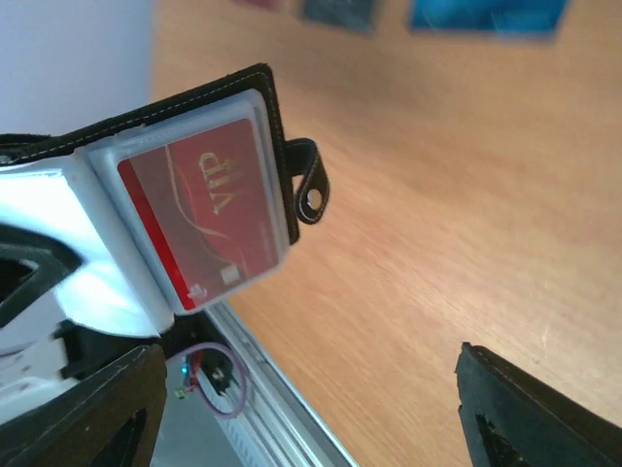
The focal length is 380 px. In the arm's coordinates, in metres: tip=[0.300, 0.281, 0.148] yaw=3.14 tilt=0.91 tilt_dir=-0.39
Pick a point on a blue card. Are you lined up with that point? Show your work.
Blue card: pixel (501, 17)
Spot straight below the gripper: (536, 271)
Gap right in the image ≈ -0.023 m
Gap up in the image ≈ 0.123 m
Image right, in the arm's axes = (cos(yaw), sin(yaw)) = (cos(3.14), sin(3.14)) = (-1.000, 0.002)
Image up, in the arm's axes = (-sin(yaw), cos(yaw)) = (-0.002, -1.000)
Move = gap right · image right + gap up · image up = -0.023 · (-1.000, 0.002) + 0.123 · (-0.002, -1.000) = (0.023, -0.123) m
Target = tip + move = (0.300, 0.281) + (0.023, -0.123) = (0.323, 0.158) m
Length of the move = √(0.023² + (-0.123)²) = 0.125 m
Lined up (within 0.02 m)? 0.125 ≥ 0.02, so no
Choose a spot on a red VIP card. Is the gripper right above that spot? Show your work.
Red VIP card: pixel (195, 189)
Spot straight below the gripper: (536, 271)
Gap right in the image ≈ -0.071 m
Gap up in the image ≈ 0.042 m
Image right, in the arm's axes = (cos(yaw), sin(yaw)) = (cos(3.14), sin(3.14)) = (-1.000, 0.002)
Image up, in the arm's axes = (-sin(yaw), cos(yaw)) = (-0.002, -1.000)
Move = gap right · image right + gap up · image up = -0.071 · (-1.000, 0.002) + 0.042 · (-0.002, -1.000) = (0.071, -0.042) m
Target = tip + move = (0.300, 0.281) + (0.071, -0.042) = (0.371, 0.239) m
Length of the move = √(0.071² + (-0.042)²) = 0.082 m
Lined up (within 0.02 m)? 0.082 ≥ 0.02, so no
